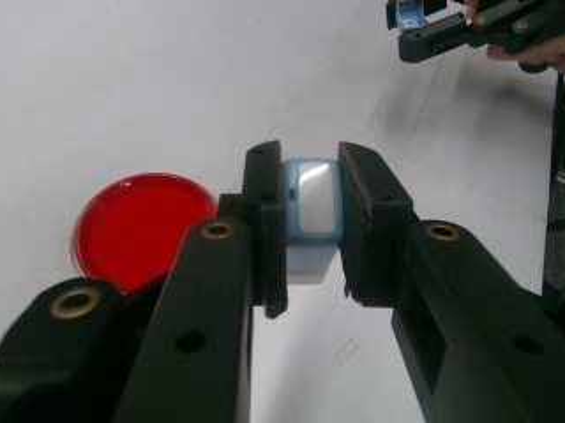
Given the point at x=542, y=251 and the round red dish near x=140, y=231, return the one farther from the camera. -> the point at x=542, y=251
Which object has the greater depth, the small blue-and-white plastic block near x=313, y=212 or the point at x=488, y=267? -> the small blue-and-white plastic block near x=313, y=212
In this picture, how far from the camera is the point at x=315, y=371? -> roughly 19 cm
Is the point at x=150, y=27 in excess of 20 cm from the lens? Answer yes or no. -> yes
Find the distance between the point at x=433, y=185 and the camera. -> roughly 27 cm
What's the depth to the point at x=562, y=29? -> roughly 22 cm
